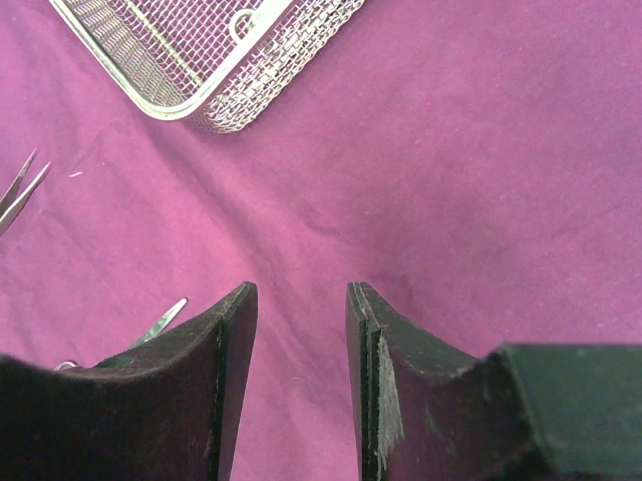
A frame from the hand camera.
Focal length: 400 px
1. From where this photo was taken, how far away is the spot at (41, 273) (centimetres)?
roughly 30.6 cm
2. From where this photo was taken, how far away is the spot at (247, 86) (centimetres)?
roughly 20.9 cm
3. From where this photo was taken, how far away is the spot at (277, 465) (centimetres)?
roughly 25.6 cm
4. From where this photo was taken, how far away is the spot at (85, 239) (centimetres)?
roughly 29.4 cm
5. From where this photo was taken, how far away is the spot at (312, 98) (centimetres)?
roughly 24.3 cm
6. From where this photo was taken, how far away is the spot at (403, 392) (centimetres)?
roughly 6.4 cm
